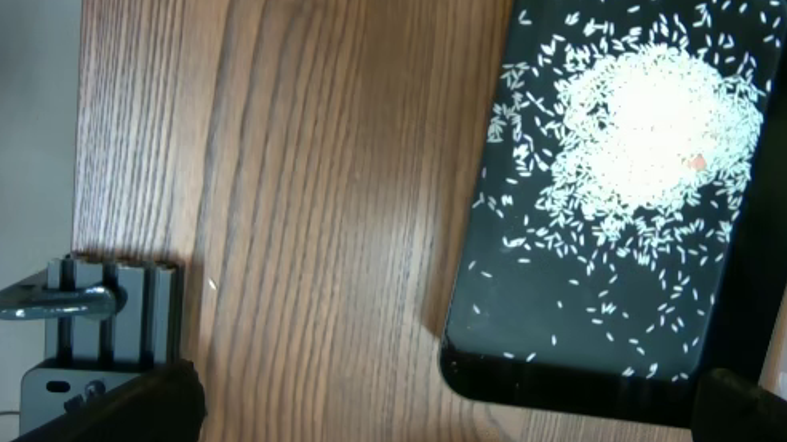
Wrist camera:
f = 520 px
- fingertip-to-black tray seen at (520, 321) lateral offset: Right 4.3cm
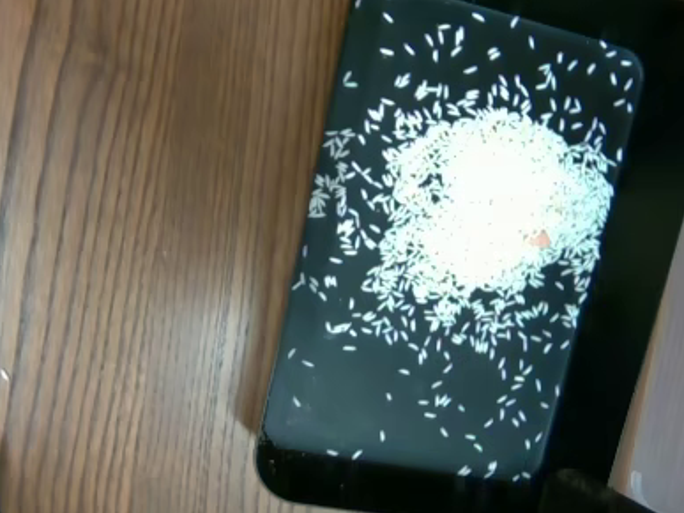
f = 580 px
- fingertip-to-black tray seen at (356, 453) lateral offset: Right 4.8cm
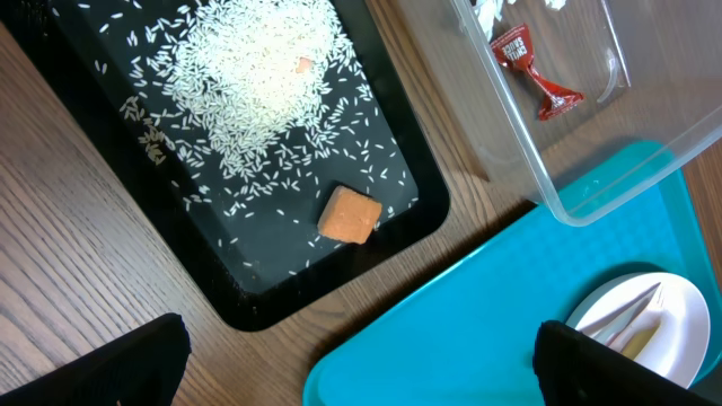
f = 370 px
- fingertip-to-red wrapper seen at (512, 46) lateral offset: Right 11.5cm
